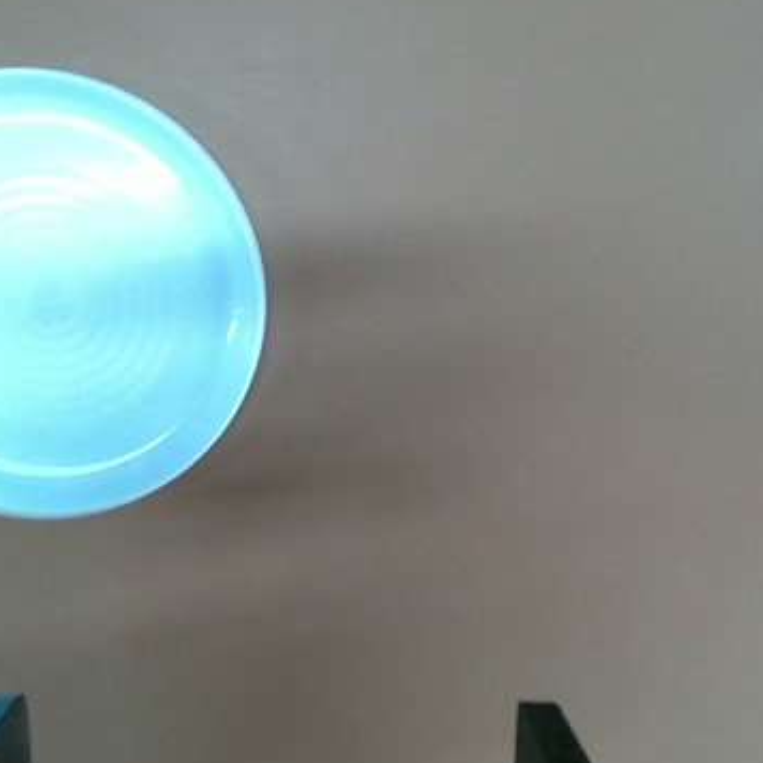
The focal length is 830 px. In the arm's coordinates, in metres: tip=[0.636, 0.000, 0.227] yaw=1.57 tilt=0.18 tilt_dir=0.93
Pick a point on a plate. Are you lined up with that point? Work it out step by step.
Plate: at (33, 305)
Where the gripper would land: (232, 437)
Offset right in the picture ≈ -0.085 m
Offset up in the picture ≈ 0.065 m
Picture right, in the arm's axes = (cos(yaw), sin(yaw)) = (cos(1.57), sin(1.57)) = (0.001, 1.000)
Picture up, in the arm's axes = (-sin(yaw), cos(yaw)) = (-1.000, 0.001)
Move = offset right × picture right + offset up × picture up = -0.085 × (0.001, 1.000) + 0.065 × (-1.000, 0.001) = (-0.065, -0.085) m
Target = tip + move = (0.636, 0.000) + (-0.065, -0.085) = (0.571, -0.085) m
Length of the move = √((-0.065)² + (-0.085)²) = 0.107 m
Lined up (within 0.02 m)? 0.107 ≥ 0.02, so no
